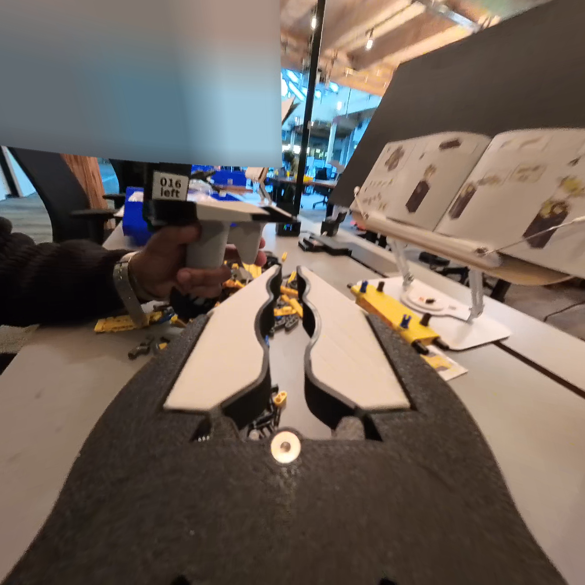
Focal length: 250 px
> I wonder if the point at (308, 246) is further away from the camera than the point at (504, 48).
Yes.
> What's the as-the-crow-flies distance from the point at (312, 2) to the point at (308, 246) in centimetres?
Roughly 579.2 centimeters.
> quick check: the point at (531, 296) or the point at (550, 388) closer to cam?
The point at (550, 388).
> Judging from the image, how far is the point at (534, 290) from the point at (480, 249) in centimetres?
Looks like 341.9 centimeters.
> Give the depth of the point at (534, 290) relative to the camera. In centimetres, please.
268.2 centimeters or so.
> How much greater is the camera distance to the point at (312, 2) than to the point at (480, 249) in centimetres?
by 380.1 centimeters
